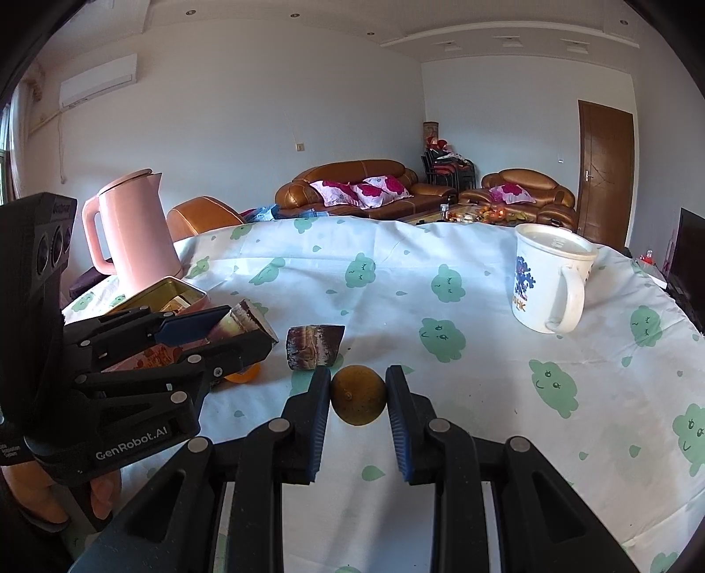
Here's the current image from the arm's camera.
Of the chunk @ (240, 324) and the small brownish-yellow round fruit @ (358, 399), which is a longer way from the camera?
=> the chunk
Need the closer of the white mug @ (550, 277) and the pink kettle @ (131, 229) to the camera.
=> the white mug
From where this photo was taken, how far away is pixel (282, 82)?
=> 2123mm, roughly.
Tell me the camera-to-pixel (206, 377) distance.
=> Roughly 105mm from the viewpoint.
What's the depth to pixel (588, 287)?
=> 259mm from the camera.
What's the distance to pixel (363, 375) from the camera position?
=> Somewhere near 113mm.
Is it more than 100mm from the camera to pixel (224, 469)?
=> nope
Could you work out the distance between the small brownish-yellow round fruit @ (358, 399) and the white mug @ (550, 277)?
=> The distance is about 216mm.
